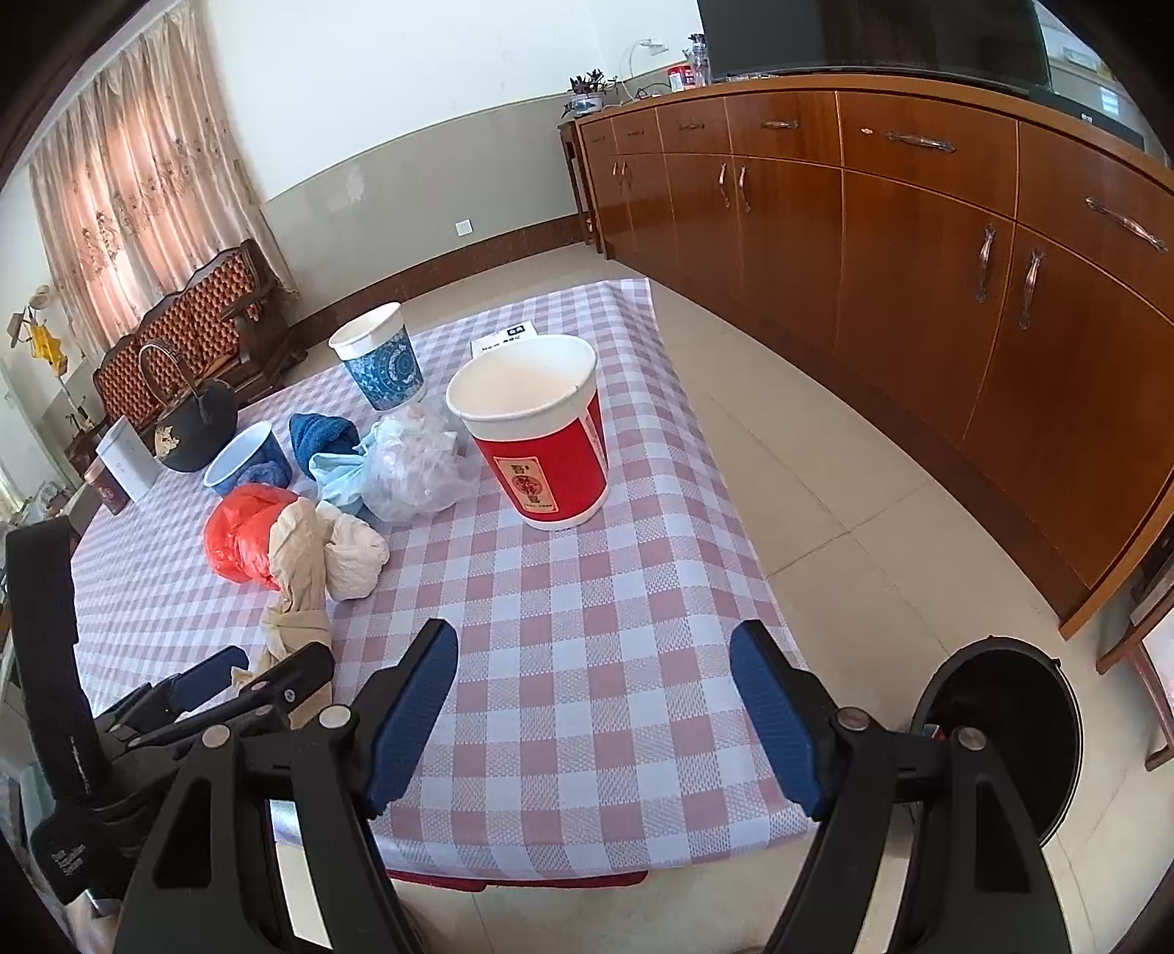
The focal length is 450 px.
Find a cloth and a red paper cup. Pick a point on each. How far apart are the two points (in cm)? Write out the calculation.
Cloth: pixel (312, 432), depth: about 27.6 cm
Red paper cup: pixel (544, 461), depth: about 19.0 cm
Gap in the image plane: about 18.3 cm
Depth gap = 27.6 - 19.0 = 8.6 cm
Straight-line distance = sqrt(gap in the image plane^2 + depth gap^2) = sqrt(18.3^2 + 8.6^2) = 20.2 cm
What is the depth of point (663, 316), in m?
1.403
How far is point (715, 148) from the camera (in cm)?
87.9
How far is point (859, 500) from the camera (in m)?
0.744
